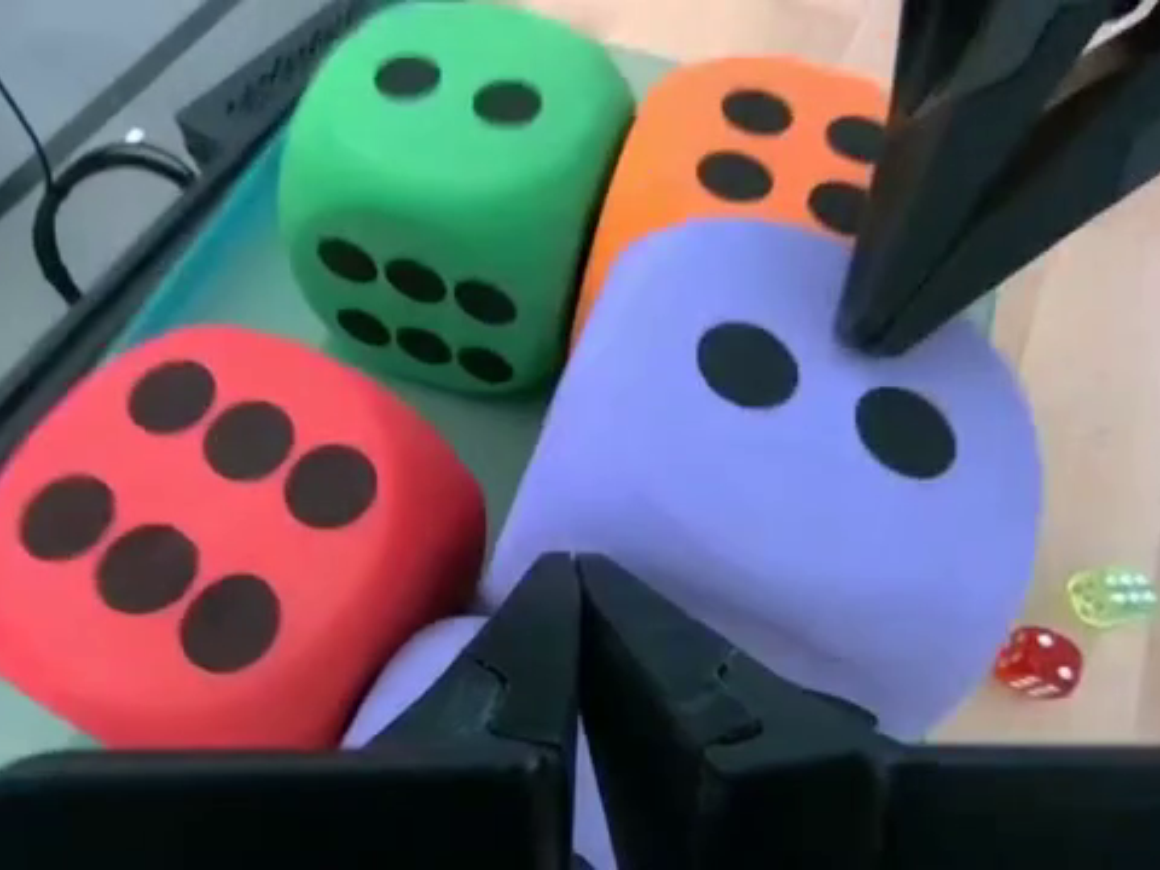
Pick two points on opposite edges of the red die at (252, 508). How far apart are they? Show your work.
True size ≈ 7.1 cm
Edges: (66, 719), (369, 377)
Size in the image = √((369 - 66)² + (719 - 377)²) = 457 px
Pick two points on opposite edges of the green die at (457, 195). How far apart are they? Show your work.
True size ≈ 7.4 cm
Edges: (284, 147), (589, 233)
Size in the image = √((589 - 284)² + (233 - 147)²) = 317 px
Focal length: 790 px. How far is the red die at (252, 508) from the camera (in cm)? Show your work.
Depth = focal length · true size / size in the image = 790 · 7.1 / 457 = 12.3 cm
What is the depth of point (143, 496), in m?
0.13
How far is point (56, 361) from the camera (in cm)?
23.4
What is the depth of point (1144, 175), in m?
0.10
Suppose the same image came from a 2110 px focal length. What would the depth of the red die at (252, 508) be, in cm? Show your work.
Depth = focal length · true size / size in the image = 2110 · 7.1 / 457 = 32.8 cm
